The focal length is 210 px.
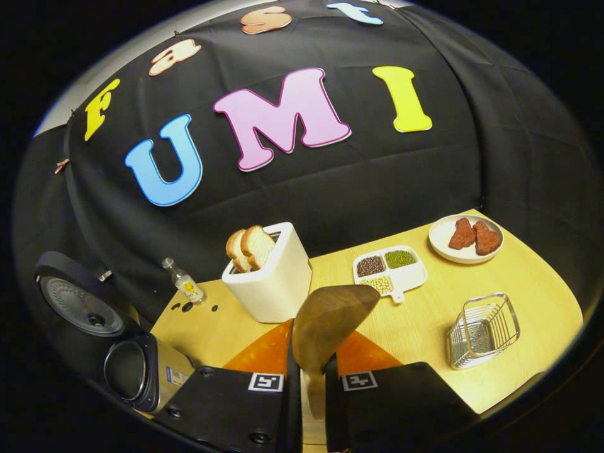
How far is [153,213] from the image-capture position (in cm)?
62.5

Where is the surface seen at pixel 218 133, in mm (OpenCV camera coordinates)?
(-269, -335, 535)

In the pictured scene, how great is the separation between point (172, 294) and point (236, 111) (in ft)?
2.993

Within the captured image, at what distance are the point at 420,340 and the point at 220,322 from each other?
473 millimetres

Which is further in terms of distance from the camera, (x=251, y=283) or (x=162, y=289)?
(x=162, y=289)

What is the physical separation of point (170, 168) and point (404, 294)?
0.808 metres

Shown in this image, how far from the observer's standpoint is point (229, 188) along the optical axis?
24.07 inches

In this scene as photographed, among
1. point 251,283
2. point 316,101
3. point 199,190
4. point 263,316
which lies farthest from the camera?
point 199,190

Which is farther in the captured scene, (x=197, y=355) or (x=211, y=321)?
(x=211, y=321)

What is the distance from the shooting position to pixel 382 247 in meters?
0.527

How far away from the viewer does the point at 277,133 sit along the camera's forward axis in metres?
0.530

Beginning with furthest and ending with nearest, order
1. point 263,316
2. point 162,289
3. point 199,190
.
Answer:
point 162,289 → point 199,190 → point 263,316

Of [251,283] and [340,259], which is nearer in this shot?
[251,283]

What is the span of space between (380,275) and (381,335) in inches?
6.47

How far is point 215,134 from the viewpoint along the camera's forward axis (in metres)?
0.535

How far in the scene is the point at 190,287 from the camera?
0.530 metres

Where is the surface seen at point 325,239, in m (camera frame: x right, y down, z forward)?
(0.081, 0.050, 0.684)

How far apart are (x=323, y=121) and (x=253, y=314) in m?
0.610

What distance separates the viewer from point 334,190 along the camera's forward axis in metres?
0.615

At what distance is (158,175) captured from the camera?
0.563m

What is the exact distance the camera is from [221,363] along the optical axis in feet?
1.056

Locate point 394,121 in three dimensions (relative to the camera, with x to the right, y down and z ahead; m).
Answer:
(0.302, -0.397, 0.527)

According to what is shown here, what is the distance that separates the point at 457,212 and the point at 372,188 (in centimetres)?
44.8
